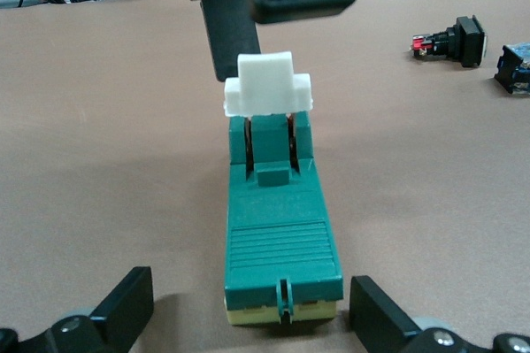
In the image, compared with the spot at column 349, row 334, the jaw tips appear higher.
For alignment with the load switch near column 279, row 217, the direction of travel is right.
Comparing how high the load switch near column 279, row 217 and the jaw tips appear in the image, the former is higher.
